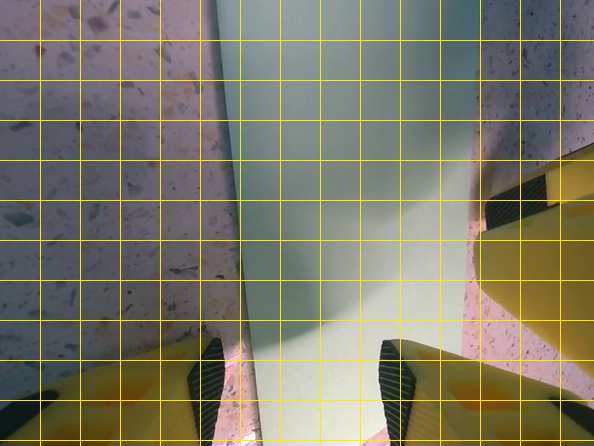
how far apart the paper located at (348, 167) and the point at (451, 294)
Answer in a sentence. They're about 74 millimetres apart.
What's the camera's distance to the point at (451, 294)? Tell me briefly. Close to 144 millimetres.
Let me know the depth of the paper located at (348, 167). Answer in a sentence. It's roughly 107 millimetres from the lens.
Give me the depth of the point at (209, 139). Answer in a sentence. The depth is 85 millimetres.
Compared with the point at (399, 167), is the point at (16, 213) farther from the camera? no
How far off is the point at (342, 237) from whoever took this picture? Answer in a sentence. It's roughly 111 millimetres from the lens.
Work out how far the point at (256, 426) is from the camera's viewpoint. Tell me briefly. Roughly 107 millimetres.
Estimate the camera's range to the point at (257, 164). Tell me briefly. Looks like 92 millimetres.
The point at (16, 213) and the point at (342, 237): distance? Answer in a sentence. I'd say 80 millimetres.
